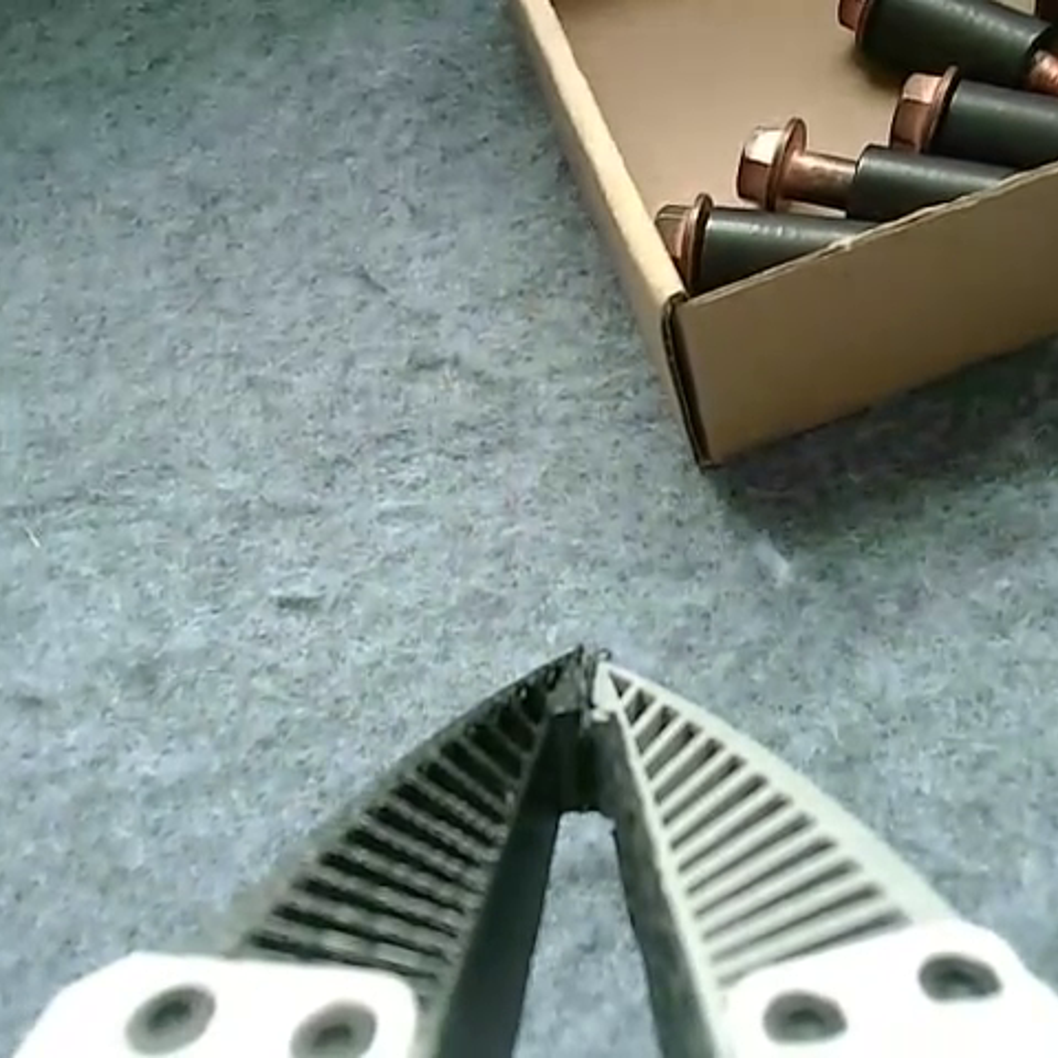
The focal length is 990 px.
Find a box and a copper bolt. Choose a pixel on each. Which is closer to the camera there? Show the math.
Box: pixel (660, 87), depth ~ 23.0 cm
Copper bolt: pixel (779, 175), depth ~ 19.5 cm
Comparison: 19.5 < 23.0
Answer: copper bolt
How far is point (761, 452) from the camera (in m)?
0.189
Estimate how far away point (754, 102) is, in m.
0.223
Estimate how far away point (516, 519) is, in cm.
19.3
